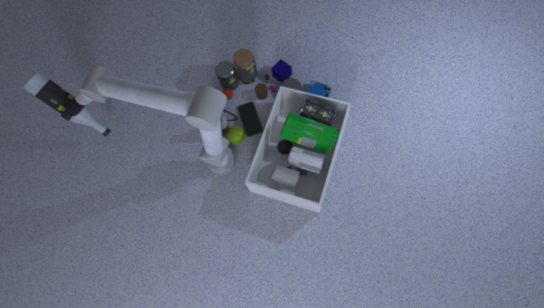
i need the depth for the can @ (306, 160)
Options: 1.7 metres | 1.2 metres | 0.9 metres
1.2 metres
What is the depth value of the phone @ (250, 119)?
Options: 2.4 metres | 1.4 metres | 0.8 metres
1.4 metres
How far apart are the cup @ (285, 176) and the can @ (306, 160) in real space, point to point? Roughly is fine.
0.1 metres
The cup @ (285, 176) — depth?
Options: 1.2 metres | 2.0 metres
1.2 metres
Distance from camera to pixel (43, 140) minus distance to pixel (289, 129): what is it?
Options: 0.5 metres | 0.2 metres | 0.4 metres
0.2 metres
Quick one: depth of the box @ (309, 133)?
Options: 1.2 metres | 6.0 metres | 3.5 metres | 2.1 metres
1.2 metres
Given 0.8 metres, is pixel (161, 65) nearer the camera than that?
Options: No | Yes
No
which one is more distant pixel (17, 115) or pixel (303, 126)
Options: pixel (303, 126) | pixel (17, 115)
pixel (17, 115)
